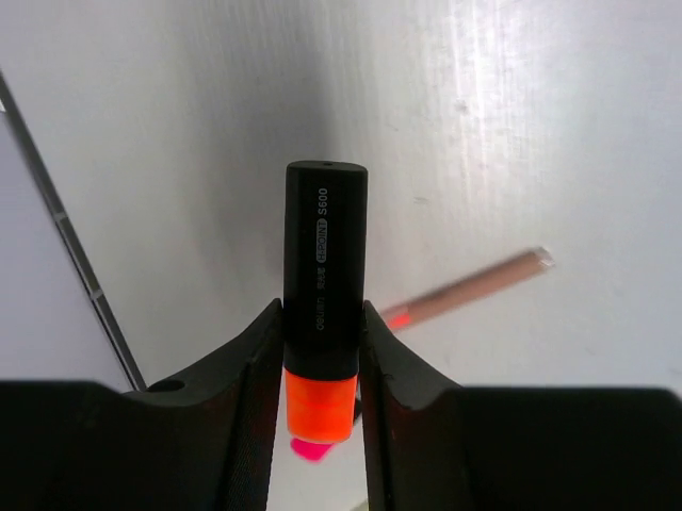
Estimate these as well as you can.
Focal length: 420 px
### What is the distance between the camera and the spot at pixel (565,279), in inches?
9.1 inches

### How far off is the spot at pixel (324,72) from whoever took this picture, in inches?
7.8 inches

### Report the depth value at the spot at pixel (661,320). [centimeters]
23.6 centimeters

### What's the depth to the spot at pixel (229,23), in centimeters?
19.3 centimeters

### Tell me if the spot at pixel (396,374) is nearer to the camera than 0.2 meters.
yes

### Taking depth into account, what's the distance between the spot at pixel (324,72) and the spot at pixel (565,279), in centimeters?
17.0 centimeters

